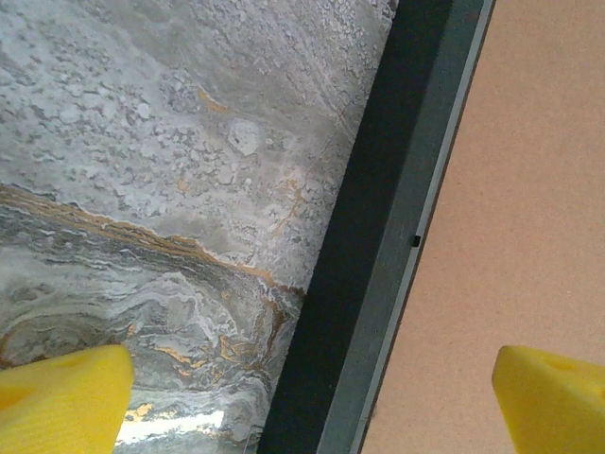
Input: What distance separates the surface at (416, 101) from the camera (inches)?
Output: 5.0 inches
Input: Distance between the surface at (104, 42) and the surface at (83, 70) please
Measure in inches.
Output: 0.3 inches
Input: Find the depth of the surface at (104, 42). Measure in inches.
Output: 3.2 inches
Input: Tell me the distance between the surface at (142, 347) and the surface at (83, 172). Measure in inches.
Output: 1.8 inches
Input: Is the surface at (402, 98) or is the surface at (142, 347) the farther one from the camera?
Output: The surface at (402, 98)
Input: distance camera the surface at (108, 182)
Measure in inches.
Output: 3.4 inches
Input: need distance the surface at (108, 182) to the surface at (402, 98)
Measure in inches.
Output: 3.8 inches
